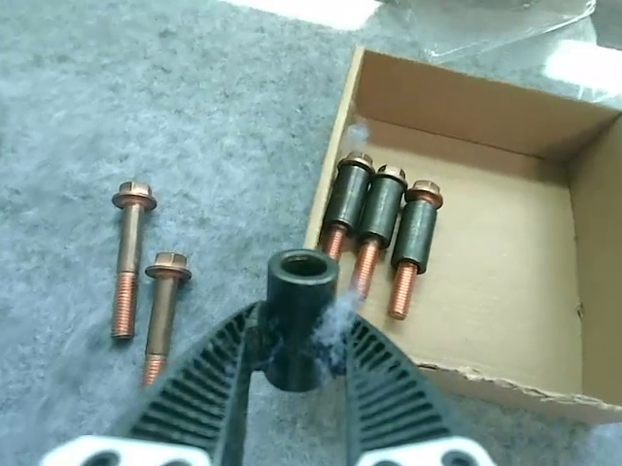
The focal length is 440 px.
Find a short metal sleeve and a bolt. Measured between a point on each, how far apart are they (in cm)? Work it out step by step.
Short metal sleeve: at (415, 233), depth ≈ 22.0 cm
Bolt: at (134, 199), depth ≈ 21.4 cm
Gap across the image ≈ 13.9 cm
Depth gap = 22.0 - 21.4 = 0.6 cm
Total distance = sqrt(gap across the image^2 + depth gap^2) = sqrt(13.9^2 + 0.6^2) = 13.9 cm
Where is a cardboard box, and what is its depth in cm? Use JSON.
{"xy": [512, 324], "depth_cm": 22.1}
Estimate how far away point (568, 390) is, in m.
0.210
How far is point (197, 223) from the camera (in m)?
0.227
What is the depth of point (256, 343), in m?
0.112
